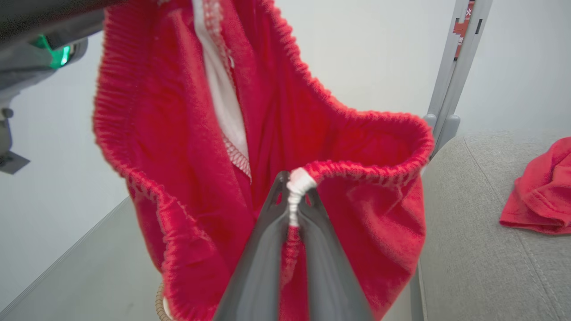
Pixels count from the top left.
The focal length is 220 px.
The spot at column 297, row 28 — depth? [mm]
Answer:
Its depth is about 639 mm.
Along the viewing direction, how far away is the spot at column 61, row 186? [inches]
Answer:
That's 21.3 in.
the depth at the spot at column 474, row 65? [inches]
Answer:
Roughly 22.7 in.
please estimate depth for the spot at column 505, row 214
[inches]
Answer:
The spot at column 505, row 214 sits about 9.6 in away.
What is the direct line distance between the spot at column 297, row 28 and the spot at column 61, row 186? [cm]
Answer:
Around 76.8 cm, point to point.
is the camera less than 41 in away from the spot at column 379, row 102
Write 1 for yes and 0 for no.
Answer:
1
